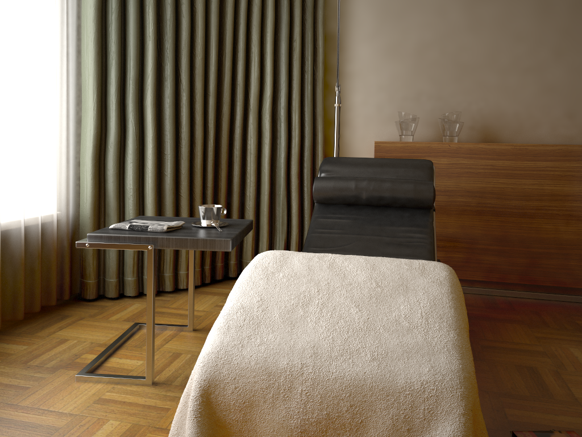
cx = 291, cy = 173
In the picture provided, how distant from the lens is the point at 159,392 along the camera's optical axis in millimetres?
1696

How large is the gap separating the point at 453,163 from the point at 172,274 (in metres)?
1.75

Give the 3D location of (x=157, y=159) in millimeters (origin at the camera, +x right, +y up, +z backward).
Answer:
(-737, 75, -2765)

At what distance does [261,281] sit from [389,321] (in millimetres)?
366

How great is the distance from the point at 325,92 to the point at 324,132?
0.93 ft

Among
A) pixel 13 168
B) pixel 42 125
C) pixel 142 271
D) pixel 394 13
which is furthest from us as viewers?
pixel 394 13

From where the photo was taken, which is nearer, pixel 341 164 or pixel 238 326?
pixel 238 326

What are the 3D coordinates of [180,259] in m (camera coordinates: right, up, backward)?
(-0.63, -0.49, -2.88)

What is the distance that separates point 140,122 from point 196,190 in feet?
1.64

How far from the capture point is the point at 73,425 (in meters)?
1.48

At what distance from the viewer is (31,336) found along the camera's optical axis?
2.17 metres

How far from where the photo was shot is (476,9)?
3.33 m

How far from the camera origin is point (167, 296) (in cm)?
279

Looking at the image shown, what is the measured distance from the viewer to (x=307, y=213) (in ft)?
10.8

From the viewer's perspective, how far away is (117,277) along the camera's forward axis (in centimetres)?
269

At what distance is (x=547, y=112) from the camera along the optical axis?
3258mm

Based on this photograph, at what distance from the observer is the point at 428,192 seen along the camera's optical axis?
228 centimetres

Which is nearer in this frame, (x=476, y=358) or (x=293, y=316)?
(x=293, y=316)

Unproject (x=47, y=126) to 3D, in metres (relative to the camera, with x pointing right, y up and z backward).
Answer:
(-1.18, 0.23, -2.43)

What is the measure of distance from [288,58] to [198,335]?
5.91 feet

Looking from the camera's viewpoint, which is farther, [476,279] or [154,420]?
[476,279]

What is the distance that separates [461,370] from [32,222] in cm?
204

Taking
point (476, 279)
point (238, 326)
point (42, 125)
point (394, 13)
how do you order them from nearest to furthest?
point (238, 326), point (42, 125), point (476, 279), point (394, 13)
